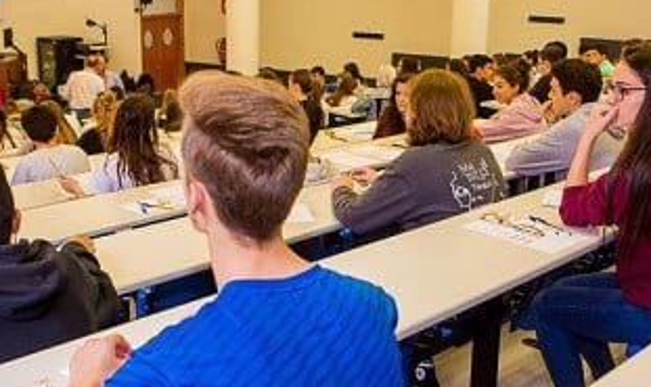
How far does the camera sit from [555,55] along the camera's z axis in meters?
8.19

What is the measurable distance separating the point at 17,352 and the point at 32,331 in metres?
0.06

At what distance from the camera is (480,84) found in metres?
7.61

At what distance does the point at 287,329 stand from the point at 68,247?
55.8 inches

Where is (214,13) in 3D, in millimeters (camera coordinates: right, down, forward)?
(-2267, -3689, 18124)

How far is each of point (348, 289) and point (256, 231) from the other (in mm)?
168

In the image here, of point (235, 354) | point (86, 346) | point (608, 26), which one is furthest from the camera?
point (608, 26)

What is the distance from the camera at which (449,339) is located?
329cm

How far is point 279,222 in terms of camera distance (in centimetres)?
130

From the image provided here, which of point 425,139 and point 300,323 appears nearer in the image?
point 300,323

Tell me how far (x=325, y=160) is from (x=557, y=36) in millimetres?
9633

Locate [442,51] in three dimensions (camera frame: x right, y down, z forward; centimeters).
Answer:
(200, -241, 1474)

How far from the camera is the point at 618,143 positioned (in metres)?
4.21

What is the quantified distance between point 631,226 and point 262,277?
5.23 feet

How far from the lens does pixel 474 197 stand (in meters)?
3.20

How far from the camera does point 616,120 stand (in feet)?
8.91

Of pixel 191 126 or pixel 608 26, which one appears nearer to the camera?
pixel 191 126

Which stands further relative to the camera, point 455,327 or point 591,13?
point 591,13

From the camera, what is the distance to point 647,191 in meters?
2.45

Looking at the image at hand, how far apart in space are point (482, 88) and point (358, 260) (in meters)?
5.34

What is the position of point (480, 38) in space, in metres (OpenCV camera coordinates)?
(2.11, -2.10, 11.78)

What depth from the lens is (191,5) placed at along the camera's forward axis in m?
18.5

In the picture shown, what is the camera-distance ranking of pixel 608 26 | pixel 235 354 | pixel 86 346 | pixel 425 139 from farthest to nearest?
pixel 608 26, pixel 425 139, pixel 86 346, pixel 235 354
